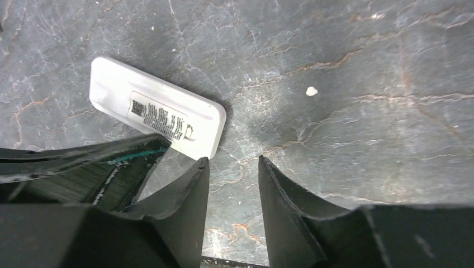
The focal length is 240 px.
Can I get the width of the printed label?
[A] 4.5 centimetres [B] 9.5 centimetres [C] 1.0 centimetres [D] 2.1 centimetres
D
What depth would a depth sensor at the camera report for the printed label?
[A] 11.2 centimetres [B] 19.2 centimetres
B
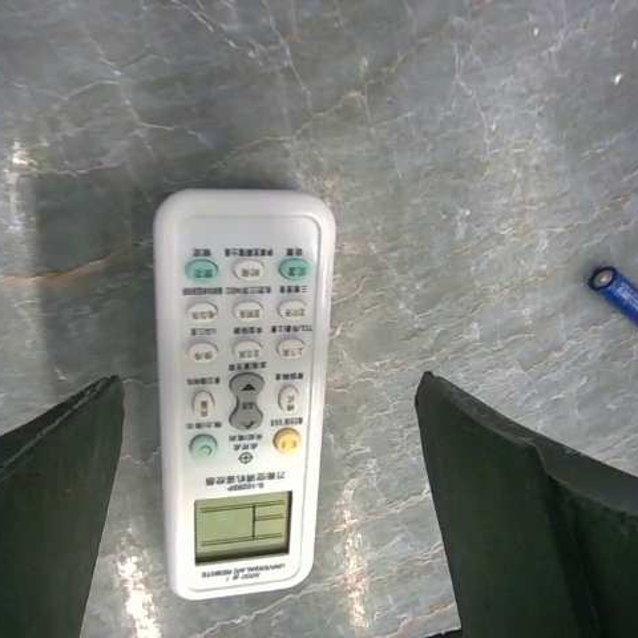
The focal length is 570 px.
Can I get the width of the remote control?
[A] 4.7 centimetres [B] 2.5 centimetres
A
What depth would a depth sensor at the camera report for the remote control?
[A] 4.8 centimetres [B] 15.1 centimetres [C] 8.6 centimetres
B
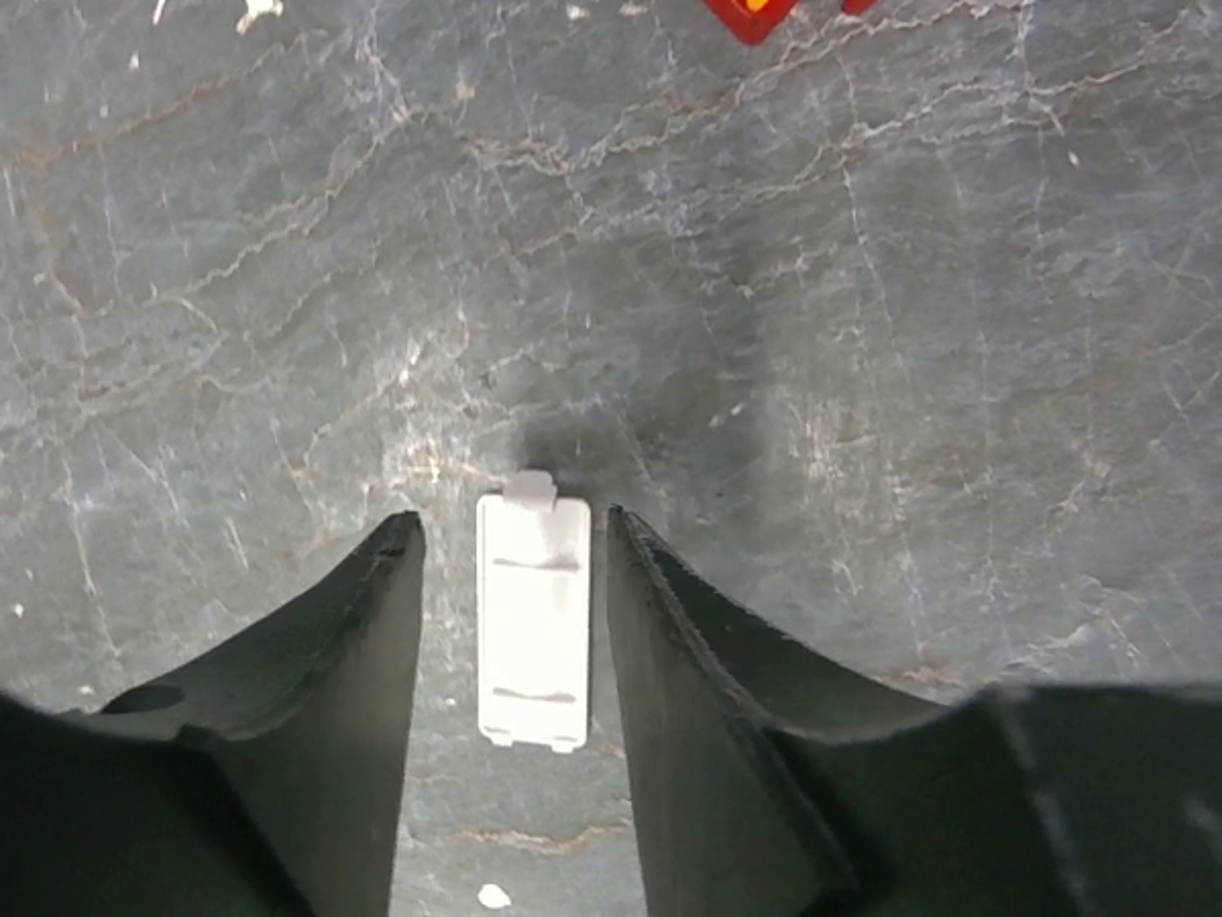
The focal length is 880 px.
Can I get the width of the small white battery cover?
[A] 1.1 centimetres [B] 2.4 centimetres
B
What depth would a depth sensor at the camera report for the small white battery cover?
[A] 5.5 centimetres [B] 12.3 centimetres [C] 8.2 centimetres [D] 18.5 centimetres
D
